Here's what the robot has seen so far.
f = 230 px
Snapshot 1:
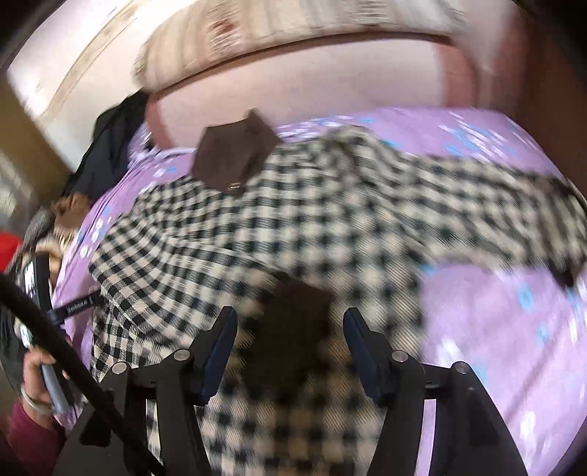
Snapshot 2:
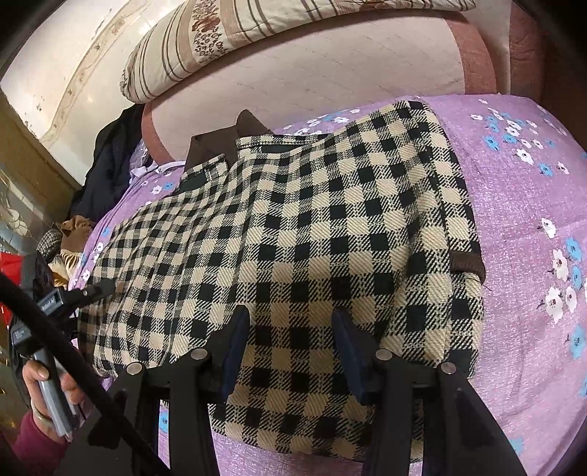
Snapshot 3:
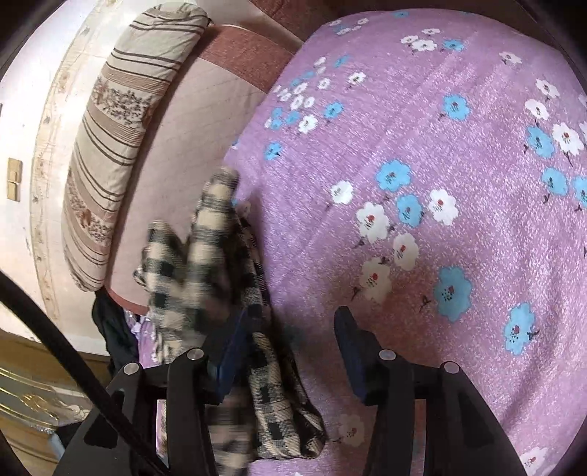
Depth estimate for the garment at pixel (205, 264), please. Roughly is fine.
About 16 cm.

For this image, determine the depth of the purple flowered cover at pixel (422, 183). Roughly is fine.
Looks like 12 cm.

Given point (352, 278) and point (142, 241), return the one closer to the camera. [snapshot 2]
It's point (352, 278).

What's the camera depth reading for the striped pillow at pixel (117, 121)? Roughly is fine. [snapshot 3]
28 cm, roughly.

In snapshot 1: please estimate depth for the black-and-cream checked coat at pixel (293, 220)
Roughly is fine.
It's about 24 cm away.

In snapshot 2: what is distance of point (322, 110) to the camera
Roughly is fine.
It's roughly 33 cm from the lens.

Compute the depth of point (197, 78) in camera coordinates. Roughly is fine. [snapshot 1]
Looks like 35 cm.

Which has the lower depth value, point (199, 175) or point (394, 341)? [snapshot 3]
Going with point (394, 341).

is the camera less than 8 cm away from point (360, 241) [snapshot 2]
no

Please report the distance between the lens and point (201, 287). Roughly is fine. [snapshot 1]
Its depth is about 22 cm.

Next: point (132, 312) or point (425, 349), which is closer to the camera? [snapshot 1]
I'd say point (425, 349).

